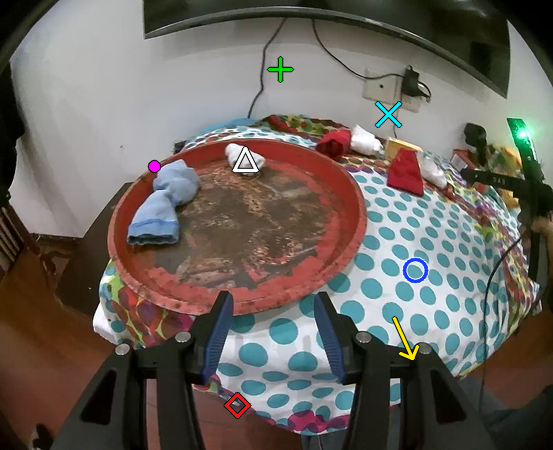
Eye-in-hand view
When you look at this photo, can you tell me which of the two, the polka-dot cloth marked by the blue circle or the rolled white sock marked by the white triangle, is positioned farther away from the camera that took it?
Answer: rolled white sock
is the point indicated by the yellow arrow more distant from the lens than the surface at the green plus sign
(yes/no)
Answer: no
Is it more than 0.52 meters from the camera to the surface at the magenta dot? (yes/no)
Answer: no
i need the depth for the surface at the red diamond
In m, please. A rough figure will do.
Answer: 0.18
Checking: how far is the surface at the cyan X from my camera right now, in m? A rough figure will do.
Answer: 0.43
